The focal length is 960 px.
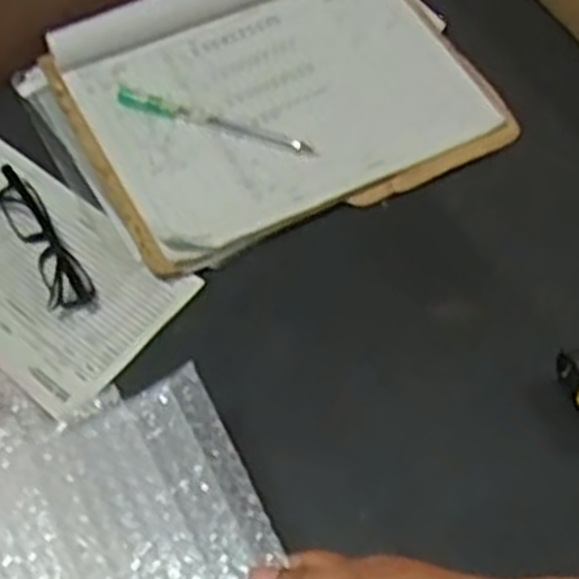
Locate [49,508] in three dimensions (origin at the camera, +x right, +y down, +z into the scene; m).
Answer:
(-0.119, 0.108, 0.474)

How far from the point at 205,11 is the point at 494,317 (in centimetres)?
35.4

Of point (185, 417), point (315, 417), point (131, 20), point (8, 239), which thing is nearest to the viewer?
point (185, 417)

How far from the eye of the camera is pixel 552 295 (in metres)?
0.638

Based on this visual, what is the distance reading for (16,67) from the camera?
0.745 m

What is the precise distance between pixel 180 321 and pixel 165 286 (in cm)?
2.7

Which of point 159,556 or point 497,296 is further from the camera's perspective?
point 497,296

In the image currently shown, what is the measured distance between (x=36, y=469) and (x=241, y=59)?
15.77 inches

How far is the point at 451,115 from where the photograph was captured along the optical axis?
2.414 ft

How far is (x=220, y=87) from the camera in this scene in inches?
29.51

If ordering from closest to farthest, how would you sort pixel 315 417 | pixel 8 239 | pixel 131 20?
1. pixel 315 417
2. pixel 8 239
3. pixel 131 20

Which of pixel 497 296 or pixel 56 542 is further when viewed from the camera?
pixel 497 296

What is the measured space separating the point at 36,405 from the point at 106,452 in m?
0.128

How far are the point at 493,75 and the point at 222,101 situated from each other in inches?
8.55

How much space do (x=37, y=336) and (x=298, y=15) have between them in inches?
13.29

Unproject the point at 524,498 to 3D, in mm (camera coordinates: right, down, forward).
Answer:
(144, 128, 585)

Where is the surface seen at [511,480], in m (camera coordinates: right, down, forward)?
(0.137, 0.118, 0.590)

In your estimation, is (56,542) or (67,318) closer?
(56,542)

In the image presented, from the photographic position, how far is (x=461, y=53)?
0.772 metres

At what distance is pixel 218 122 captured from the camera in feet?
2.386

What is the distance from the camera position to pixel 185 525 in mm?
481

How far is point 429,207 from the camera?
2.240 ft

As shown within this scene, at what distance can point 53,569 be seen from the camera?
454 millimetres
